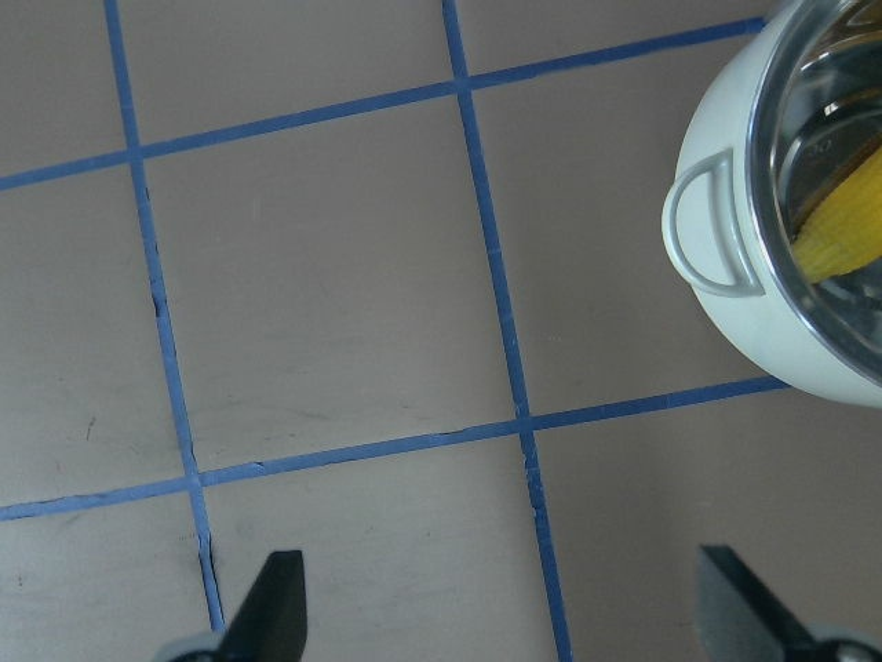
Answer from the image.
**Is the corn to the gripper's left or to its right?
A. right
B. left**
A

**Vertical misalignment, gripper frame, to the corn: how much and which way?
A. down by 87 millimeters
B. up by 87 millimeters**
B

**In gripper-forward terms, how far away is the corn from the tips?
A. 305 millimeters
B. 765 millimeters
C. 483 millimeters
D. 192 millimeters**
D

